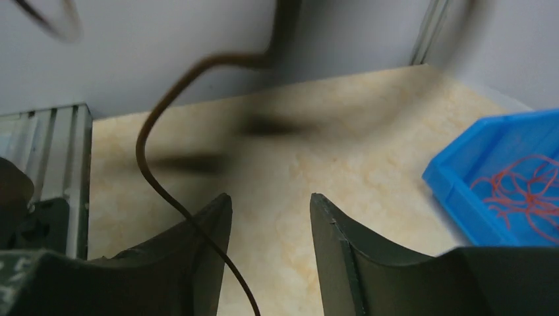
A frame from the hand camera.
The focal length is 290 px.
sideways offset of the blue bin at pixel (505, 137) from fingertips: Right: 11 inches
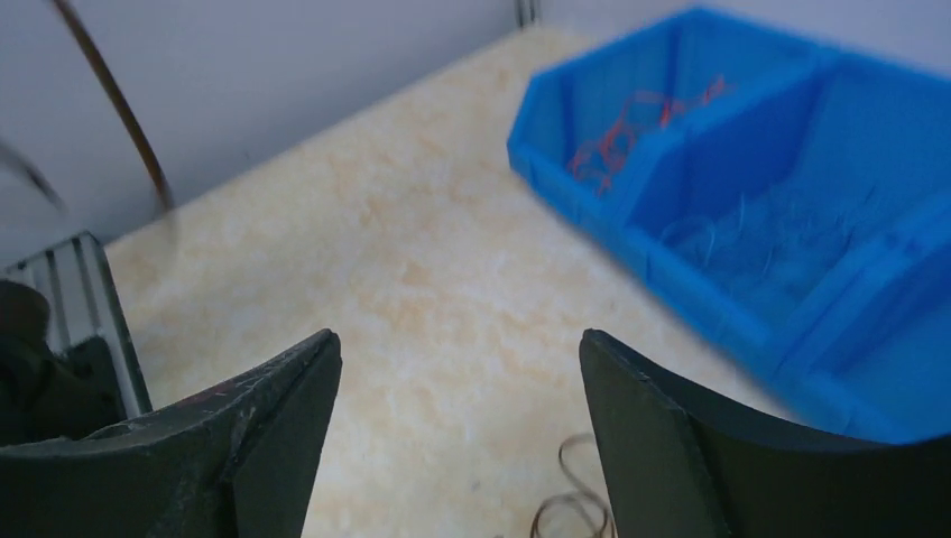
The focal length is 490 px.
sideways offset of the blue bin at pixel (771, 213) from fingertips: Right: 10 inches
